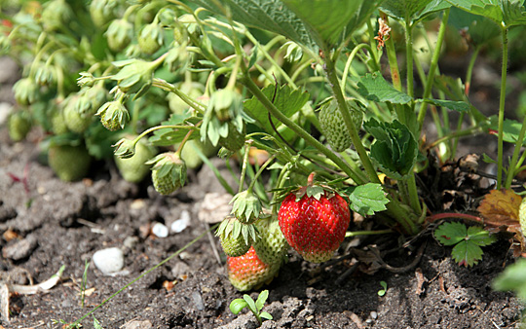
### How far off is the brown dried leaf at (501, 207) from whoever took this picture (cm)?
39.5 cm.

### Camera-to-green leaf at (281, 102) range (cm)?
39.7 cm.

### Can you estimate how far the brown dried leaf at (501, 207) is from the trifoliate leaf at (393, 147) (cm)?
6.4 cm.

